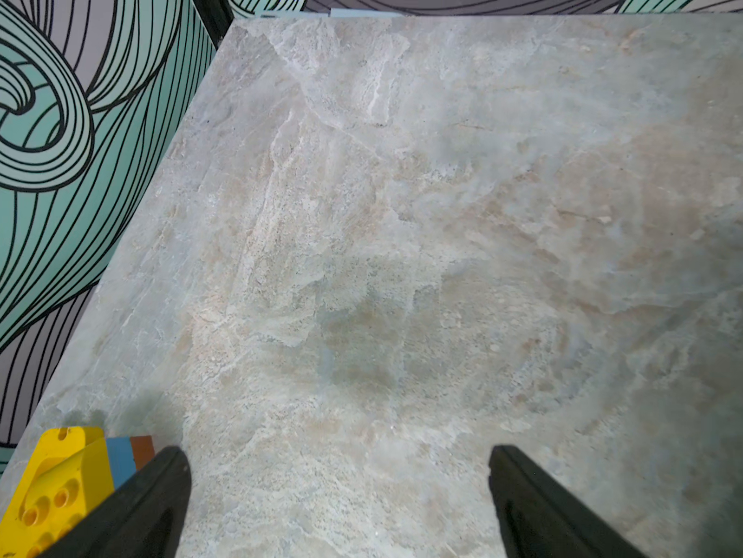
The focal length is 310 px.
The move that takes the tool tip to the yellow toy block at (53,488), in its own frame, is fourteen centimetres left, seven centimetres down and three centimetres forward.
